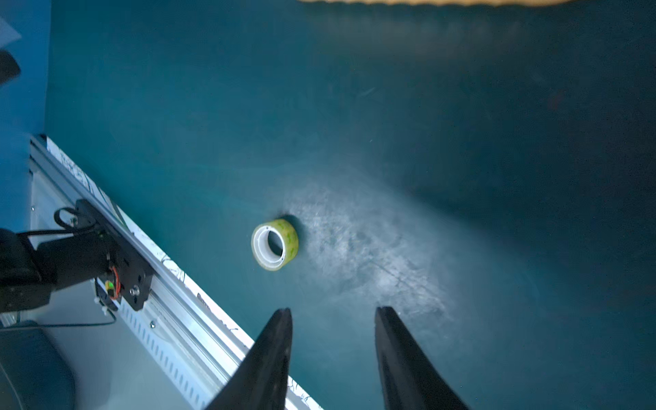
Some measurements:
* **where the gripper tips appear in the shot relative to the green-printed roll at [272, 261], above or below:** below
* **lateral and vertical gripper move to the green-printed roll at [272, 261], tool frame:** left by 5.1 centimetres; down by 5.3 centimetres
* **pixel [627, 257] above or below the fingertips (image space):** above
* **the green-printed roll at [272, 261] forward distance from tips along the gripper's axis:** 10.1 centimetres
